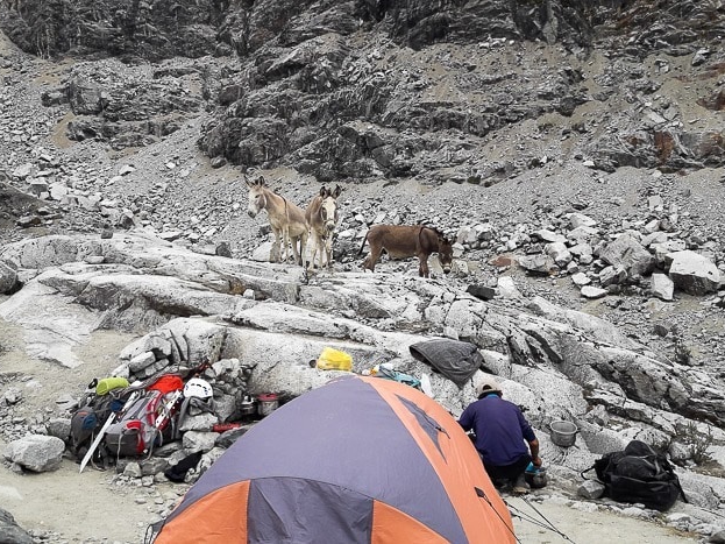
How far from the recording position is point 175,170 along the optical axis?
39745mm

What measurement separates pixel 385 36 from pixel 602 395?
36238 mm

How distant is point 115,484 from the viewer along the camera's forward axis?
23.6 ft

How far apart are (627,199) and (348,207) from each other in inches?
557

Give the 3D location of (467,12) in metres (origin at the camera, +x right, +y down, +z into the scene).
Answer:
(7.05, -17.49, 39.84)

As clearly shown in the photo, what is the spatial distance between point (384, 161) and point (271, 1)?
21749 mm

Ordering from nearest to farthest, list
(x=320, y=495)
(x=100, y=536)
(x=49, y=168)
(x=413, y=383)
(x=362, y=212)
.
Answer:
1. (x=320, y=495)
2. (x=100, y=536)
3. (x=413, y=383)
4. (x=362, y=212)
5. (x=49, y=168)

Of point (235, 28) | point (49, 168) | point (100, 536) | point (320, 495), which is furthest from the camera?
point (235, 28)

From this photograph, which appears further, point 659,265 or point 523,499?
point 659,265

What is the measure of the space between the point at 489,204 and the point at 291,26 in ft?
81.2

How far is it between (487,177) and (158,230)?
60.8 ft

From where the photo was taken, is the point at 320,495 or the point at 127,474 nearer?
the point at 320,495

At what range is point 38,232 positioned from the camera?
23.0m

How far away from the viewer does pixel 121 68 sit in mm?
50081

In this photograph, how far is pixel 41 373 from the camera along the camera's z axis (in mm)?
9923

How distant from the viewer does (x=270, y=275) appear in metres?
14.4

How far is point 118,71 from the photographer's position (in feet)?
161

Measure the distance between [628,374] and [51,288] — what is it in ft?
40.4

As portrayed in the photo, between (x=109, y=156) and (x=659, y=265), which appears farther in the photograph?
(x=109, y=156)

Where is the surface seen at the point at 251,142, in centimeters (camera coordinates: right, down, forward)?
(-736, -860, 3916)

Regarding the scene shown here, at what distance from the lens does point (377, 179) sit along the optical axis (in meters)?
35.0

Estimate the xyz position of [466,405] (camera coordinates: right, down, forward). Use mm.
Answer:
(1690, 2185, 9656)

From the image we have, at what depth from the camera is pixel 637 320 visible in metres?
20.2
